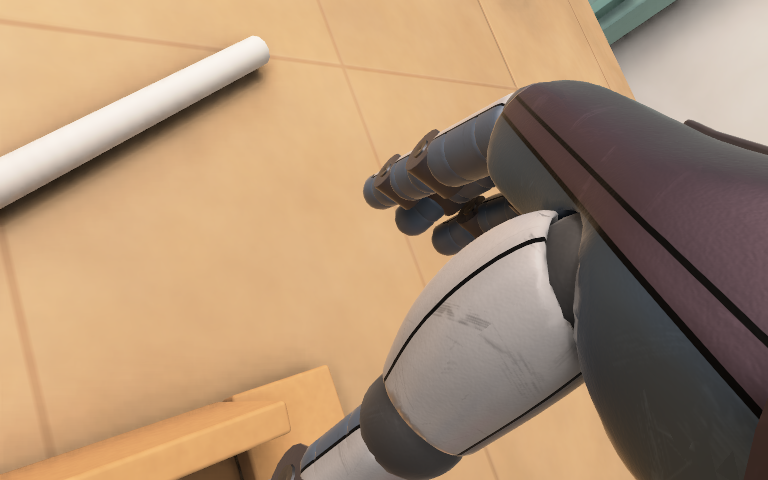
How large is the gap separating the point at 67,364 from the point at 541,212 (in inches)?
9.59

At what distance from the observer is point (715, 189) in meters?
0.062

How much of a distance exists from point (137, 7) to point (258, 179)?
126 millimetres

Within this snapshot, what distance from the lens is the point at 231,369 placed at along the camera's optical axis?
0.993ft

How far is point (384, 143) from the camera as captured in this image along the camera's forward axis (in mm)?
452

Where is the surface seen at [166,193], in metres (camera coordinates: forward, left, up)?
(0.317, 0.118, 0.025)

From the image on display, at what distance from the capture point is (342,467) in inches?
3.86

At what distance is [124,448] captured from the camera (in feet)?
0.716

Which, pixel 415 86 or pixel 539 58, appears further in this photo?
pixel 539 58

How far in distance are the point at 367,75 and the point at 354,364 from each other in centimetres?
23.9

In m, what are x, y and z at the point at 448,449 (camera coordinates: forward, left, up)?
(0.088, -0.010, -0.032)

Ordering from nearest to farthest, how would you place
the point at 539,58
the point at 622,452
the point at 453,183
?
1. the point at 622,452
2. the point at 453,183
3. the point at 539,58

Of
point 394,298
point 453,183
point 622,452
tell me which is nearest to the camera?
point 622,452

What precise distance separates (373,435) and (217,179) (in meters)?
0.275

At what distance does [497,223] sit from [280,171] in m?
0.230

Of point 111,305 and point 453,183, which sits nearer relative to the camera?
point 453,183

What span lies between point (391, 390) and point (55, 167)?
0.243m

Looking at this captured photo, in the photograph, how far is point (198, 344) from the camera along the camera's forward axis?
0.973 feet

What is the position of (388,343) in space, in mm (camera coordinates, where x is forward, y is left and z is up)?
(377, -3, -67)

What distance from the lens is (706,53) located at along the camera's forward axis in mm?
1357

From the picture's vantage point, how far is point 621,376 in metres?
0.063

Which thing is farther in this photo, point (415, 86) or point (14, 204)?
point (415, 86)

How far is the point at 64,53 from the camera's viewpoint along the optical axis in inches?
12.23
